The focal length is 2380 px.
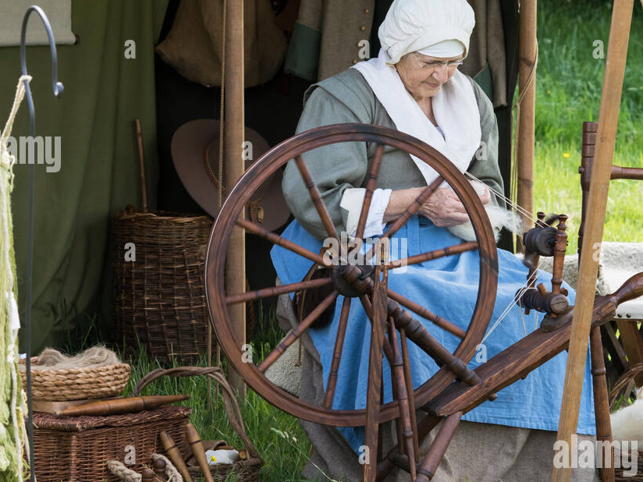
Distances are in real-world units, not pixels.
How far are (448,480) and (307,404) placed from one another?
0.56m

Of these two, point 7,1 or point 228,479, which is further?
point 7,1

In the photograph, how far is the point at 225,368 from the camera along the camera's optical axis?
8844mm

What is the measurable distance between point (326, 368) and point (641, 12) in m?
14.3

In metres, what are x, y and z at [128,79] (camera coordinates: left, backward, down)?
(0.80, -9.85, -0.66)

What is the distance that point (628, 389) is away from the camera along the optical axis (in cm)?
693

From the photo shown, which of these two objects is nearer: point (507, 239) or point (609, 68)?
point (609, 68)

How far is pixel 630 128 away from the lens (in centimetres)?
1709

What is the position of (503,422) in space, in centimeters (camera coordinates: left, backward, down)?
(-47, -614, 47)

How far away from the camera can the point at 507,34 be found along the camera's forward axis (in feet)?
29.2

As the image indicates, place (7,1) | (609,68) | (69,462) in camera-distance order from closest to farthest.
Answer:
(609,68), (69,462), (7,1)

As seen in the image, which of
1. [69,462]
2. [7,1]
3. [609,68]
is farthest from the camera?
[7,1]

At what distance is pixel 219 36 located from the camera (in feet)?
31.7

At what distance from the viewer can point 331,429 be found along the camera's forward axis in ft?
21.1

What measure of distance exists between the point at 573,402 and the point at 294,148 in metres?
0.88

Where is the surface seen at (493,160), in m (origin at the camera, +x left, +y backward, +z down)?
(-0.52, -7.13, -0.24)

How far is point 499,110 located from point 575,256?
650 millimetres

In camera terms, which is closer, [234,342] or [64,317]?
[234,342]

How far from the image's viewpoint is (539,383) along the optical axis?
615 centimetres

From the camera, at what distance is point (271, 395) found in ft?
18.2

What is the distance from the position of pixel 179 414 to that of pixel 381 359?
1.13m

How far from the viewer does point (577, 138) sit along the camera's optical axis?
1717cm

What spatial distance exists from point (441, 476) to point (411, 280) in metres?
0.51
